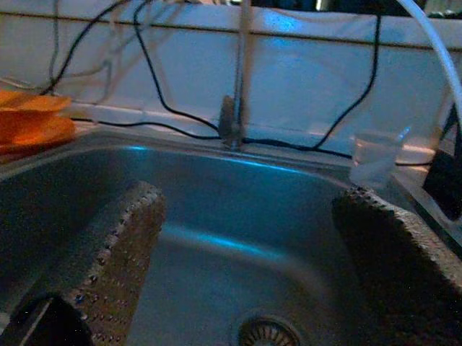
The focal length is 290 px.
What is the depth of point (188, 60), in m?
0.516
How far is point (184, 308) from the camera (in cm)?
40.4
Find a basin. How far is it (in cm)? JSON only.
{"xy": [250, 255], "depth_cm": 48.7}
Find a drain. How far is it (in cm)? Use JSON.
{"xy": [258, 331], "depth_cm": 38.9}
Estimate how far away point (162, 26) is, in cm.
50.0
